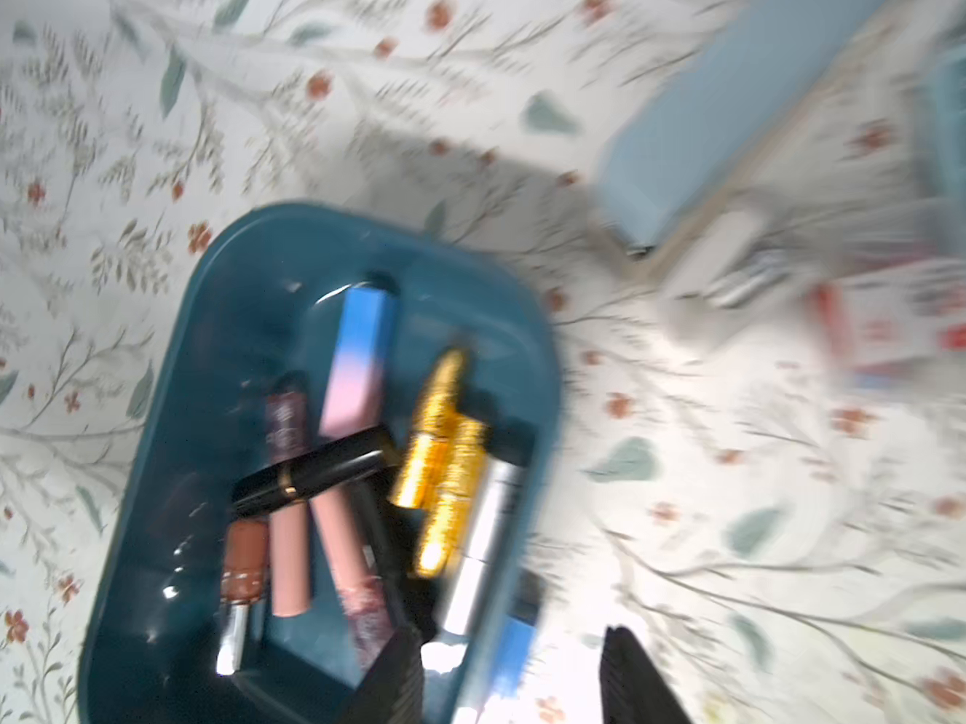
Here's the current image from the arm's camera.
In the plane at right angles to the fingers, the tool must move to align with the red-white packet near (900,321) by 14.1 centimetres to the right and 2.4 centimetres up.
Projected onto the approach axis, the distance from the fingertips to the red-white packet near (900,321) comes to 11.1 centimetres.
